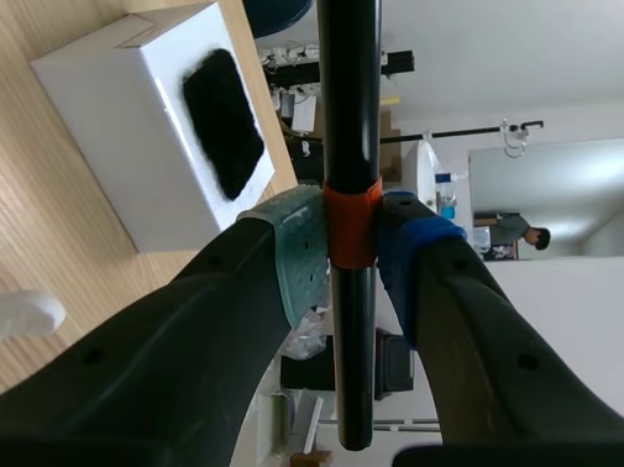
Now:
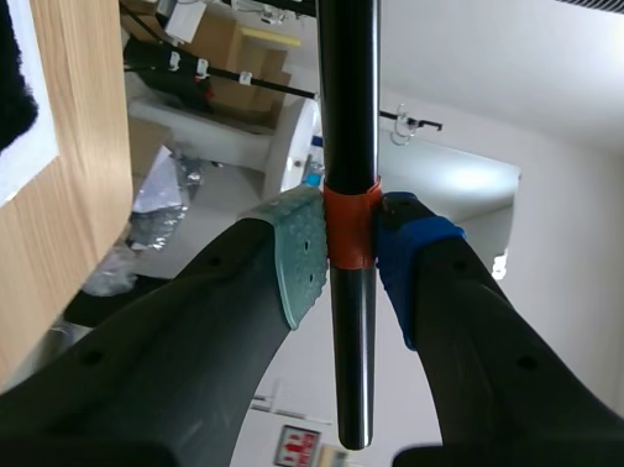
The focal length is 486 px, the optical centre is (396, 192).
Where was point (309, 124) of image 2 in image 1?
[428, 164]
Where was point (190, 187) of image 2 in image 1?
hidden
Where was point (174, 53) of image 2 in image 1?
[304, 142]
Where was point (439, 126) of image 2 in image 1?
[540, 123]
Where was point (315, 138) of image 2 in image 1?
[438, 176]
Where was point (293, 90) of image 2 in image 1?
[405, 138]
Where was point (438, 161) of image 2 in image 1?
[558, 159]
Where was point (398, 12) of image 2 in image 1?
[471, 41]
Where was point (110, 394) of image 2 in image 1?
on the gripper
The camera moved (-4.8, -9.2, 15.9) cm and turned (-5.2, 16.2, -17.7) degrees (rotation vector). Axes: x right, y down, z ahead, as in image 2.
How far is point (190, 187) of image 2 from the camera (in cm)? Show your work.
In image 1: hidden, so can't triangulate
Depth ≈ 213.4 cm
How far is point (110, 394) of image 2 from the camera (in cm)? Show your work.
In image 1: it moves with the camera, so can't triangulate
Depth ≈ 5.6 cm
